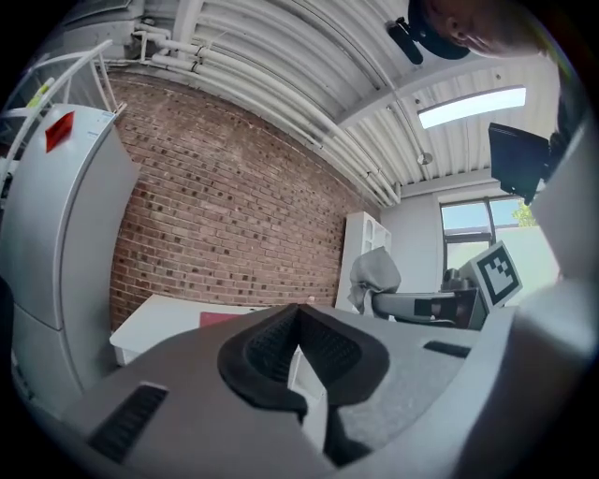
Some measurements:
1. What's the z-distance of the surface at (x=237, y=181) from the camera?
About 1067 mm.
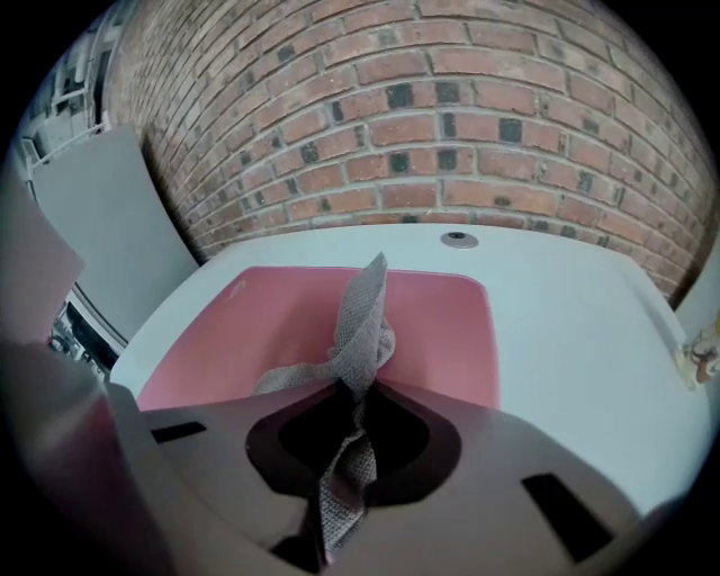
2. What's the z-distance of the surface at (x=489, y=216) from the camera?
About 264 mm.
